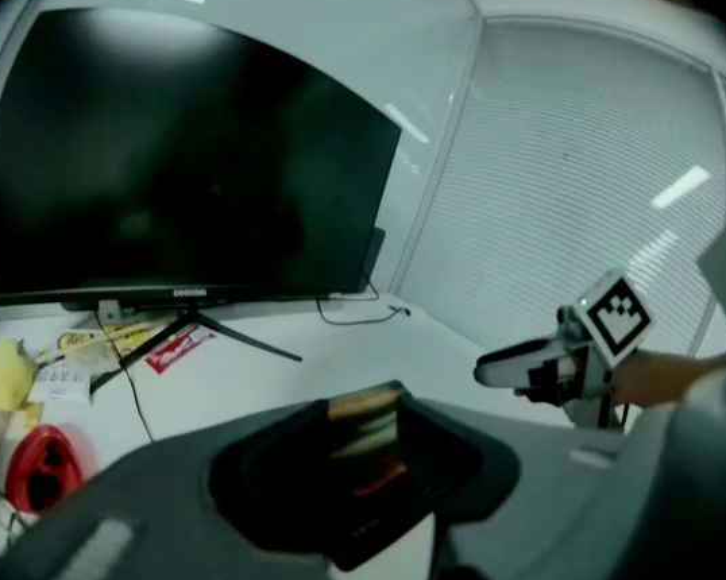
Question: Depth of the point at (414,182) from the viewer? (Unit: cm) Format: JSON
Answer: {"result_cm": 76.2}

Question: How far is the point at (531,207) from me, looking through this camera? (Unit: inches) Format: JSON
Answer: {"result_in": 22.7}

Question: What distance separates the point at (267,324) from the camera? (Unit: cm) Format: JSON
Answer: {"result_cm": 39.7}

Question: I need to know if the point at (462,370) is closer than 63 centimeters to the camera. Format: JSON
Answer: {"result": true}

